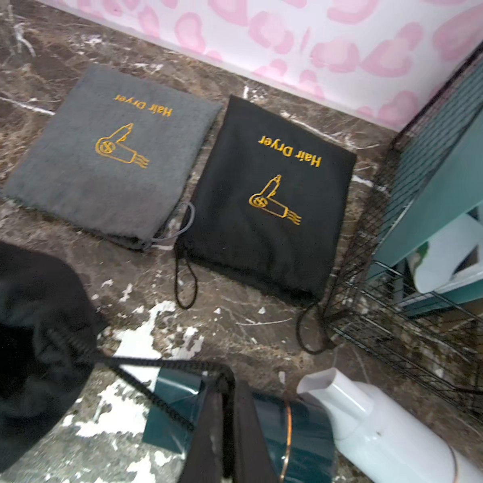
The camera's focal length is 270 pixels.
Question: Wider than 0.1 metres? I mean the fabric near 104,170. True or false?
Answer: true

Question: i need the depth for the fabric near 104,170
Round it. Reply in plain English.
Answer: The depth of the fabric near 104,170 is 14 inches.

